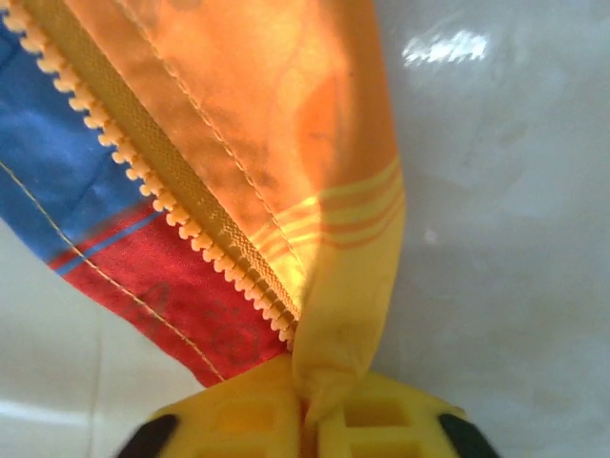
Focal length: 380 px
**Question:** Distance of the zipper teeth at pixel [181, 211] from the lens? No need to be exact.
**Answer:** 0.08 m

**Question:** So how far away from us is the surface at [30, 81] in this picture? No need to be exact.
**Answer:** 0.07 m

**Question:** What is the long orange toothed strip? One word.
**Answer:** Zipper

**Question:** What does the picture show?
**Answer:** A yellow gripper is pinching a colorful piece of fabric with an orange zipper edge, over a shiny pale surface.

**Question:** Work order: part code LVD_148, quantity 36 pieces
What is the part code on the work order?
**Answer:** The part code is LVD_148.

